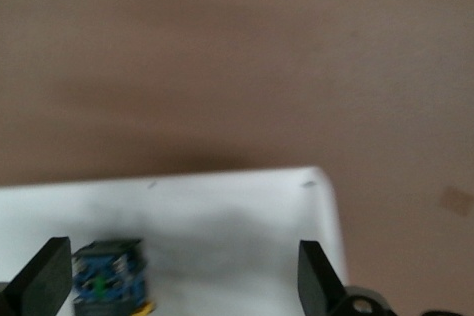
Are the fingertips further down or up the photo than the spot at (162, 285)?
up

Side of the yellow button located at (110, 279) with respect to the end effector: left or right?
left

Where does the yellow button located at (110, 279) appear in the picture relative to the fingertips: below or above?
below

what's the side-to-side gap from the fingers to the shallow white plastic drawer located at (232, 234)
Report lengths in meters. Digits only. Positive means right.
0.023

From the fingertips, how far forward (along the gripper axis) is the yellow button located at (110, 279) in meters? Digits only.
0.054

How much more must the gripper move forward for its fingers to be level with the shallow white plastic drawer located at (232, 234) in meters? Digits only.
0.062

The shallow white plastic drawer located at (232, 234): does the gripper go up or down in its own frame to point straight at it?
down

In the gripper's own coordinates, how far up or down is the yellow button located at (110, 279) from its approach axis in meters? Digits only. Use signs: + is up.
-0.046

